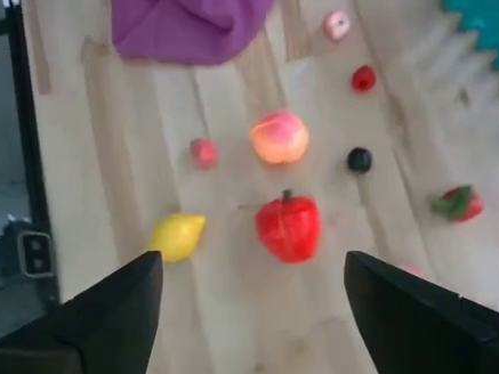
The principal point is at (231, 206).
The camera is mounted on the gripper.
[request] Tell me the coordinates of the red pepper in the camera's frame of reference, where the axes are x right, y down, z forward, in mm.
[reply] 51, 20, 321
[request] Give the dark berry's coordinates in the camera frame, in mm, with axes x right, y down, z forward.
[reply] 123, -43, 353
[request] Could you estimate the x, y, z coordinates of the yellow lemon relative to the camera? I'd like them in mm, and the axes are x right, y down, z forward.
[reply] -47, 31, 342
